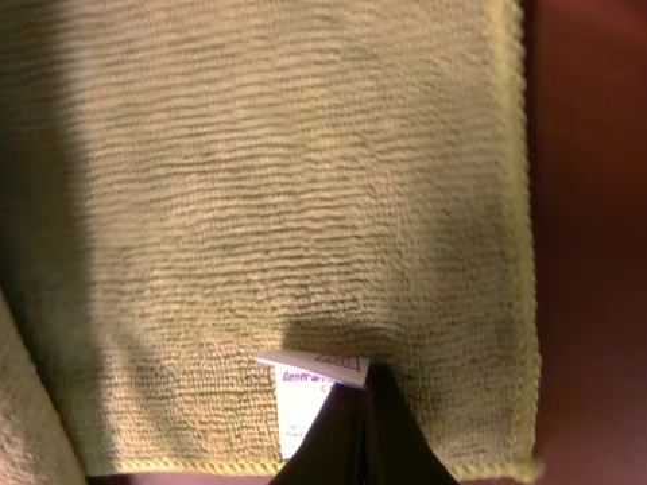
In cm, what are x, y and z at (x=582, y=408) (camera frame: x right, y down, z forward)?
(5.4, 3.5, 8.7)

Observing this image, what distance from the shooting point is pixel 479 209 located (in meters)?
0.080

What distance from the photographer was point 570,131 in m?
0.072

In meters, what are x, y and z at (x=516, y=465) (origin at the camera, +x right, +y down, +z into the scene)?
(0.042, 0.048, 0.091)

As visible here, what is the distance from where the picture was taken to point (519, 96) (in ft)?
0.240

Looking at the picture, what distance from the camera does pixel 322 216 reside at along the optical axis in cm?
8.5

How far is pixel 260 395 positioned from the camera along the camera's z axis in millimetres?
95

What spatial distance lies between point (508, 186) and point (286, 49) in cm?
4.8

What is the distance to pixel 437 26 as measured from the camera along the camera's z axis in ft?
0.241

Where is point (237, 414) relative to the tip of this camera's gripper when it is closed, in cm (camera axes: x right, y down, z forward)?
(-2.6, 0.3, 0.2)

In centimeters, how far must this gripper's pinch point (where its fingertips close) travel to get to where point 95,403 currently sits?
5.9

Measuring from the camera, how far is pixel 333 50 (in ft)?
0.258

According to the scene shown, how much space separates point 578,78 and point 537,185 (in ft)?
0.062

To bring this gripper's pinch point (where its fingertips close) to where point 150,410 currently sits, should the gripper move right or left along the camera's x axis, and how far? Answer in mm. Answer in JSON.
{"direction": "left", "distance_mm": 46}

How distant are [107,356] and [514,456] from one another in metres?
0.090

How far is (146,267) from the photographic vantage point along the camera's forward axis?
0.311 ft

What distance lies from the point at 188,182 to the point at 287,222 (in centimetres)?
2.2

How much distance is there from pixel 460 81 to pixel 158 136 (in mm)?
58

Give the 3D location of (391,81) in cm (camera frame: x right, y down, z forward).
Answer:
(1.2, -2.9, 7.8)

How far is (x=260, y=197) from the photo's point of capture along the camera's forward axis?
0.088 metres

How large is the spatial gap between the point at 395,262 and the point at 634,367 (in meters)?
0.053
